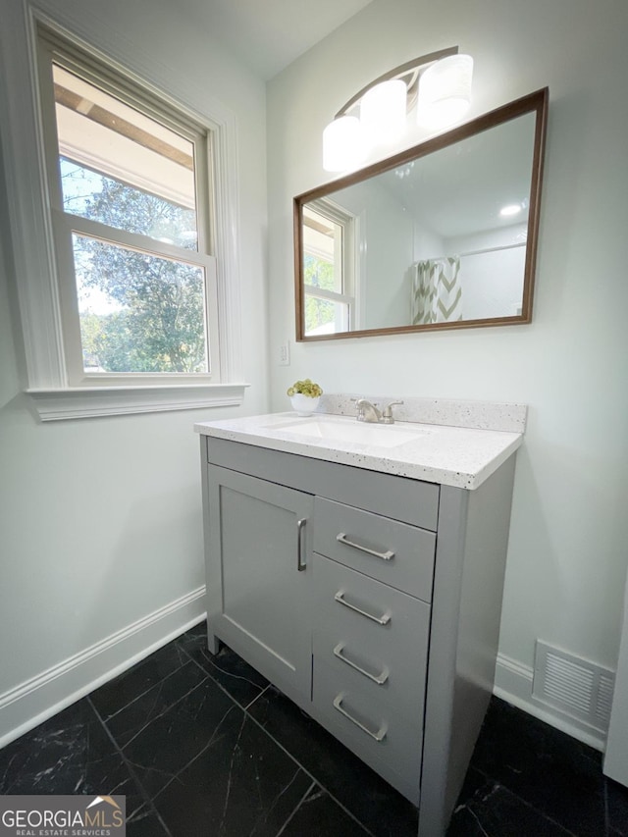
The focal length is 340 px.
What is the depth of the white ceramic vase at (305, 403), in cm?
144.9
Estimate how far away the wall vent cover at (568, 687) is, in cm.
104.4
